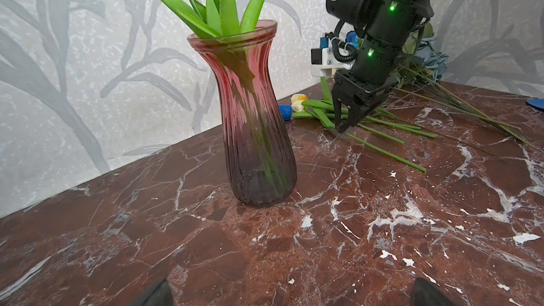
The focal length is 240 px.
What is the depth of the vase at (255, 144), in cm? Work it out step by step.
Physical size ≈ 20.7 cm
Endpoints: (233, 35), (268, 204)
Apparent size = √((268 - 233)² + (204 - 35)²) = 173 px
Depth = focal length · physical size / apparent size = 240 · 20.7 / 173 = 28.7 cm
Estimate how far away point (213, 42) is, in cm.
23.5
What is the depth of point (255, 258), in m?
0.29
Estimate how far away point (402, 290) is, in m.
0.24
